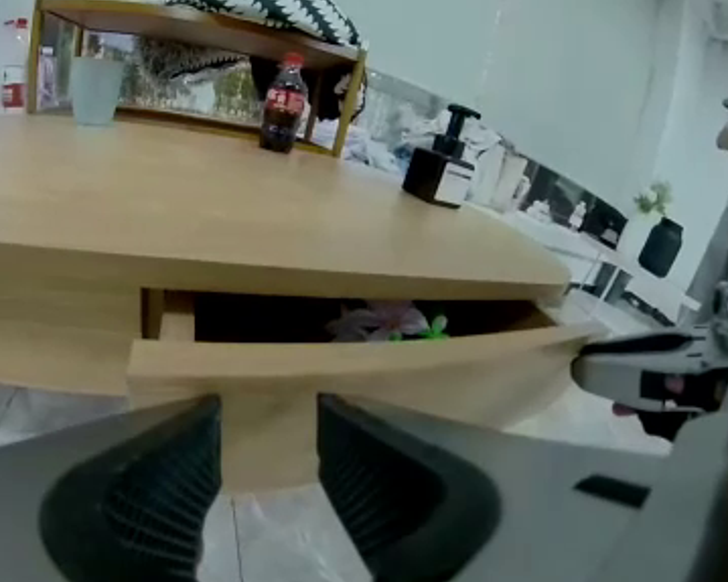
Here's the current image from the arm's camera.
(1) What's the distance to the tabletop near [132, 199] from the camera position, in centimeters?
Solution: 13.0 cm
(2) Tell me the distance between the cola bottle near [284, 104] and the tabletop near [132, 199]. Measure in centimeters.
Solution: 36.5 cm
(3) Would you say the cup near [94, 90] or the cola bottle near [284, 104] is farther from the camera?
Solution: the cola bottle
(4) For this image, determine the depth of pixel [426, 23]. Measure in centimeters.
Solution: 95.1 cm
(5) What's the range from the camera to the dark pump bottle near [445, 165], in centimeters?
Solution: 39.2 cm
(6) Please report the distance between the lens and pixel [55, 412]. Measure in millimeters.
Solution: 334 mm
